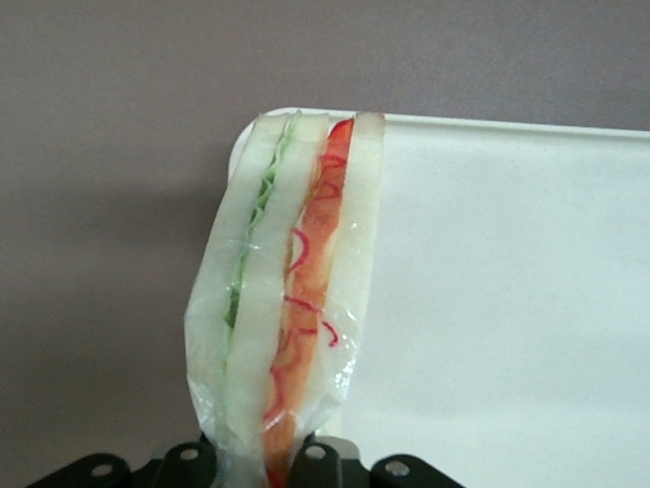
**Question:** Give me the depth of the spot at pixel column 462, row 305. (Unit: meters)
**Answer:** Depth: 0.285 meters.

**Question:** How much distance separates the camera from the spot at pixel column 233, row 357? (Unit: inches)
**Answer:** It's roughly 5.2 inches from the lens.

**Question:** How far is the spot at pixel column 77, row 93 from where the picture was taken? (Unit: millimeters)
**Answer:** Looks like 274 millimeters.

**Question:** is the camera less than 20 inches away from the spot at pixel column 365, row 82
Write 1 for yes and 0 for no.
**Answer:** 1

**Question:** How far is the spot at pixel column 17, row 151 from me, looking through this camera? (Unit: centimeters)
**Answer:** 28.2 centimeters.

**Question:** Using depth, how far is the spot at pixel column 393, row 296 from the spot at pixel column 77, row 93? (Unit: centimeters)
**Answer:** Best guess: 21.6 centimeters.

